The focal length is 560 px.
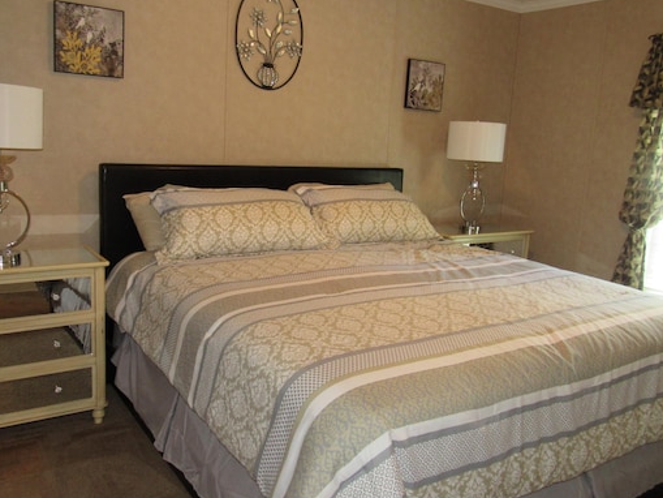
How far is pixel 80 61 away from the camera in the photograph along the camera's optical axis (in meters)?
2.76

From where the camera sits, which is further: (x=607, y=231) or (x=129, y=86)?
(x=607, y=231)

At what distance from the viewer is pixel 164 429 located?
2249mm

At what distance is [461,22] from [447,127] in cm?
76

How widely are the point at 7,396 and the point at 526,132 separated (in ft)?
13.1

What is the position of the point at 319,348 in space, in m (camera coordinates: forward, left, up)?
(1.61, 0.03, -0.28)

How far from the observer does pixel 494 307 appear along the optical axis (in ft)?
7.04

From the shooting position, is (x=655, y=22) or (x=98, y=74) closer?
(x=98, y=74)

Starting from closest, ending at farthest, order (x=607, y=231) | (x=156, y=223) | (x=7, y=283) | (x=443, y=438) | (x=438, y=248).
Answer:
(x=443, y=438), (x=7, y=283), (x=156, y=223), (x=438, y=248), (x=607, y=231)

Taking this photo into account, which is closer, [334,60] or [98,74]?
[98,74]

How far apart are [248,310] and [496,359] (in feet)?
2.66

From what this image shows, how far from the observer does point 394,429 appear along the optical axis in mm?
1343

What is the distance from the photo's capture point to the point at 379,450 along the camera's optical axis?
131cm

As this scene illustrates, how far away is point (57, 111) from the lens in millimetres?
2760

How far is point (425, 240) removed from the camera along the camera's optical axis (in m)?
3.44

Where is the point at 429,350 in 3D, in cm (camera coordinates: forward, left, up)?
(166, -28, -29)

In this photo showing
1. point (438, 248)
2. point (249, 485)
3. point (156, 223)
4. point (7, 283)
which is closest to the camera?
point (249, 485)

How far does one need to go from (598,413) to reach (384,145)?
2.57 meters

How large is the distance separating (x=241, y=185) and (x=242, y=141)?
291 mm

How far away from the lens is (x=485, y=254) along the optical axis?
3.21 metres

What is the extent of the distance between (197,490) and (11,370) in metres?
0.97

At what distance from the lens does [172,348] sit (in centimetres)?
207

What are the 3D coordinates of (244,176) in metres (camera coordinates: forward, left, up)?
(3.26, 0.51, 0.42)
